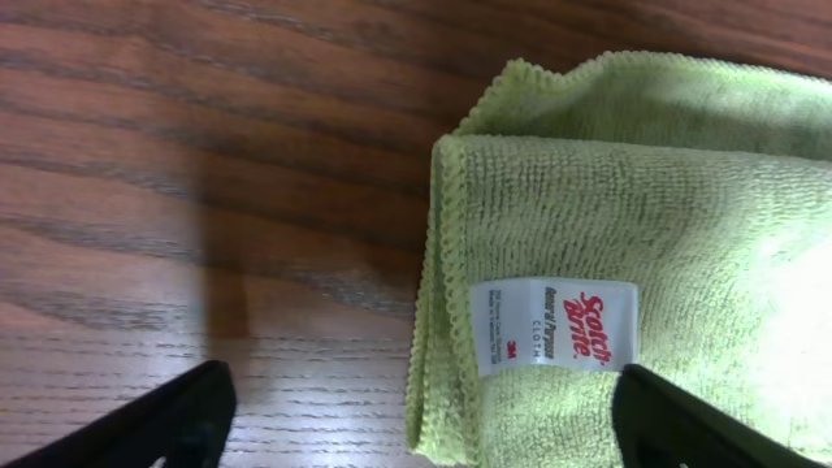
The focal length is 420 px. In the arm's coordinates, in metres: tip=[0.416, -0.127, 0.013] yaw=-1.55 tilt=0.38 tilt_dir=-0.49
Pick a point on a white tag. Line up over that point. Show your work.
White tag: pixel (550, 320)
Where the gripper would land: (403, 354)
Error right in the image ~ 0.031 m
Error up in the image ~ 0.013 m
Image right, in the arm's axes = (cos(yaw), sin(yaw)) = (cos(-1.55), sin(-1.55)) = (0.021, -1.000)
Image up, in the arm's axes = (-sin(yaw), cos(yaw)) = (1.000, 0.021)
Move = error right * image right + error up * image up = 0.031 * (0.021, -1.000) + 0.013 * (1.000, 0.021) = (0.014, -0.031) m
New position = tip + move = (0.416, -0.127) + (0.014, -0.031) = (0.430, -0.158) m
Distance to move = sqrt(0.014**2 + (-0.031)**2) = 0.034 m
Lined up to begin with (within 0.02 m)? 0.034 >= 0.02, so no
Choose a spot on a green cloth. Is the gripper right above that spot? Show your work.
Green cloth: pixel (633, 169)
Where the gripper would land: (403, 354)
Error right in the image ~ 0.048 m
Error up in the image ~ 0.049 m
Image right, in the arm's axes = (cos(yaw), sin(yaw)) = (cos(-1.55), sin(-1.55)) = (0.021, -1.000)
Image up, in the arm's axes = (-sin(yaw), cos(yaw)) = (1.000, 0.021)
Move = error right * image right + error up * image up = 0.048 * (0.021, -1.000) + 0.049 * (1.000, 0.021) = (0.050, -0.047) m
New position = tip + move = (0.416, -0.127) + (0.050, -0.047) = (0.466, -0.174) m
Distance to move = sqrt(0.050**2 + (-0.047)**2) = 0.069 m
Lined up (within 0.02 m)? 0.069 >= 0.02, so no
